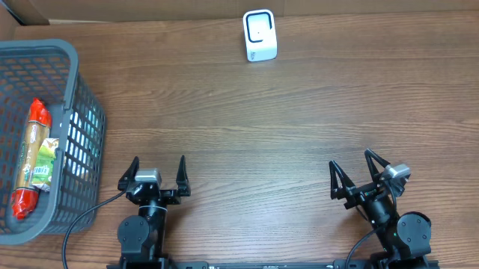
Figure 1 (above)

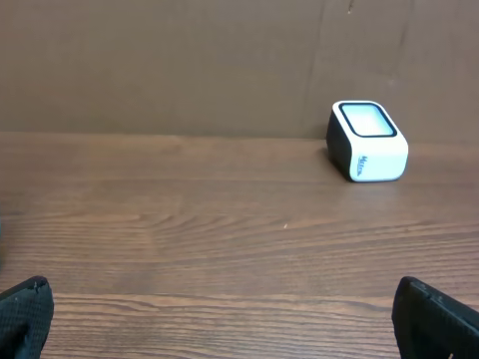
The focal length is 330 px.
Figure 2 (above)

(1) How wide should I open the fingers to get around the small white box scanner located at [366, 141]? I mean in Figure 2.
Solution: 11.7 cm.
